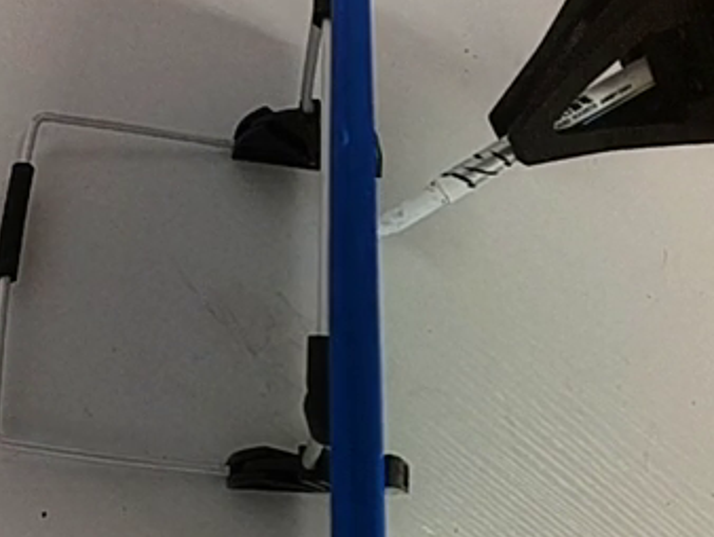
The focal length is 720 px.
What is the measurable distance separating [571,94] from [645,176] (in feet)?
0.77

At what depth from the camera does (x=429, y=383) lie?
32.5cm

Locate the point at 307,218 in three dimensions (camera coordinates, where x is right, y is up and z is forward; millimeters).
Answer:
(-24, 24, 344)

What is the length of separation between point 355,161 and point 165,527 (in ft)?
0.73

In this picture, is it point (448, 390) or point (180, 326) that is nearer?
point (180, 326)

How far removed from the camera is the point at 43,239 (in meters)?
0.30

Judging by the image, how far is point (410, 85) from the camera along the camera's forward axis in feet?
1.32

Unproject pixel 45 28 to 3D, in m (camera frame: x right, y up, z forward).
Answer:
(-0.166, 0.131, 0.348)

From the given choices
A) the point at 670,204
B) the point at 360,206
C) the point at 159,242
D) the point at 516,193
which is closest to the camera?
the point at 360,206

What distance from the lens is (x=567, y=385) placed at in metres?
0.35

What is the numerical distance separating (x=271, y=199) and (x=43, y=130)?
0.386 feet

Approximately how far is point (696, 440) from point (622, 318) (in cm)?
8.0

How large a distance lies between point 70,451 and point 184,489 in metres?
0.05

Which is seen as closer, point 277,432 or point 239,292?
point 277,432

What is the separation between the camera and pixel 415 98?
39.8cm

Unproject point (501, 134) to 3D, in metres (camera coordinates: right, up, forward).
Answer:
(0.050, 0.047, 0.246)

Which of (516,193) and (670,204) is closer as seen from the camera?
(516,193)

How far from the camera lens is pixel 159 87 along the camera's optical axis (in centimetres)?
35.2

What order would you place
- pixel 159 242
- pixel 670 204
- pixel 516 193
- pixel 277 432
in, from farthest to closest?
pixel 670 204, pixel 516 193, pixel 159 242, pixel 277 432

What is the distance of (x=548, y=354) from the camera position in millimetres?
351

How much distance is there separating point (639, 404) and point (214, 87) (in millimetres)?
277

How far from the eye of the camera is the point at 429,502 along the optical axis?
29.9 centimetres

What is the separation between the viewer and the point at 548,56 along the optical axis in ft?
0.78
